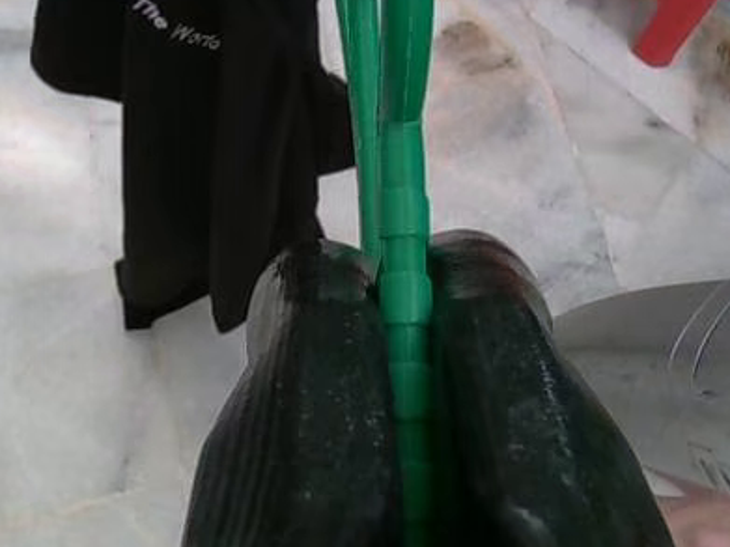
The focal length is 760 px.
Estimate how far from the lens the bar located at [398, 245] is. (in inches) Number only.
3.1

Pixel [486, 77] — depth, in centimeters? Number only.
105.1

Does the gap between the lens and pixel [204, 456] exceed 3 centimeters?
Yes

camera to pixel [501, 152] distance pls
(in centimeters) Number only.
101.3

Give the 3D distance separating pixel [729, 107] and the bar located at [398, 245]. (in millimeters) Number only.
1217

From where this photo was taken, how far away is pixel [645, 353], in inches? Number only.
13.8

